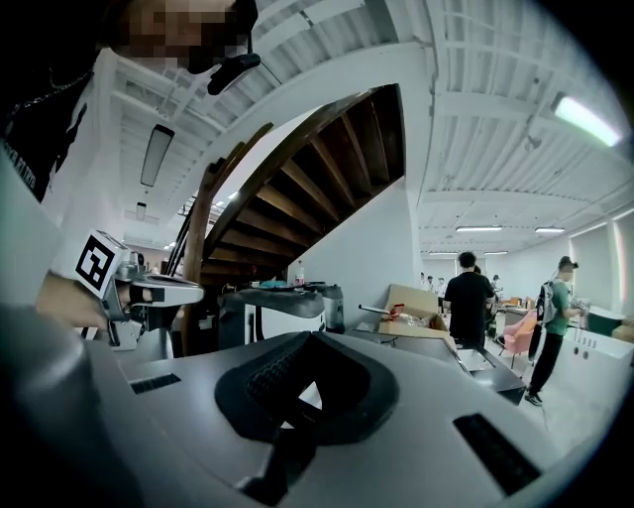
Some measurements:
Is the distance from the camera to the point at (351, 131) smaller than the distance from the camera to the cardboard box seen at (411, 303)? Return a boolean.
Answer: True
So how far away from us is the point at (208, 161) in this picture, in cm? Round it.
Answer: 131 centimeters
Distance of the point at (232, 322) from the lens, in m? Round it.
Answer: 0.79 meters
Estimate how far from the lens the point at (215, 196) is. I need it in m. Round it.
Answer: 1.34 meters
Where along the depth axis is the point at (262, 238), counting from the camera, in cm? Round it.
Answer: 164 centimeters
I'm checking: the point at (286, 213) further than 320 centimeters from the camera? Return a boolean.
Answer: False
